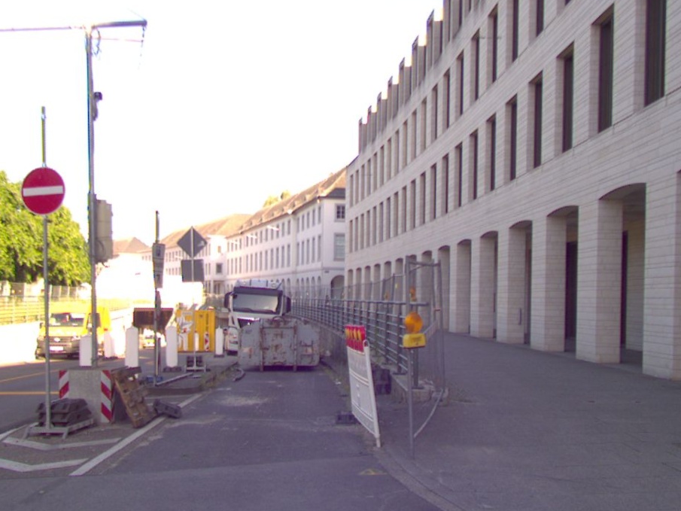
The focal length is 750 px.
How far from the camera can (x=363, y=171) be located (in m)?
58.7

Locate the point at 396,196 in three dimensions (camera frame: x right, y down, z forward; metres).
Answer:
(3.34, -3.44, 46.18)

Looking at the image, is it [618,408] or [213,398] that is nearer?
[618,408]

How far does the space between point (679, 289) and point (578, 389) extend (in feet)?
8.82

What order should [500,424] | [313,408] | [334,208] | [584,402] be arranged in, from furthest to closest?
[334,208] > [313,408] > [584,402] > [500,424]

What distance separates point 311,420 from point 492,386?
3.92 meters

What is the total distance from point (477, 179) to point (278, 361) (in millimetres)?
12604

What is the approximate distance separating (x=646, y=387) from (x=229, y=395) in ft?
25.7

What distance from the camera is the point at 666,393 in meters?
12.4

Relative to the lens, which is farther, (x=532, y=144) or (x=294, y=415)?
(x=532, y=144)

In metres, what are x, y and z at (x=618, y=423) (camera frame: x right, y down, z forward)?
(3.45, 2.04, 9.50)

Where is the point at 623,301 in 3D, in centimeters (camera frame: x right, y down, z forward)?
(636, 103, 1747)

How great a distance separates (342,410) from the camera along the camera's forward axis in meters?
12.4

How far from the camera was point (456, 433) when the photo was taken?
8937mm

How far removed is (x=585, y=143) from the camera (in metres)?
18.4

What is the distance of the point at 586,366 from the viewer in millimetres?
17504

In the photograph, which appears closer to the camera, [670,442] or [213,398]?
[670,442]

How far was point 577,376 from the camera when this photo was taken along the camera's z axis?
15180 millimetres

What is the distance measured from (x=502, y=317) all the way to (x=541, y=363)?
264 inches

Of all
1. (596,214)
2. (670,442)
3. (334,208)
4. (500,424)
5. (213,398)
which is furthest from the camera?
(334,208)

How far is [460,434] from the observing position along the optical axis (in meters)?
8.92

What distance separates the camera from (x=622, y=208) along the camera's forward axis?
17541 mm

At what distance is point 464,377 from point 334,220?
62527mm
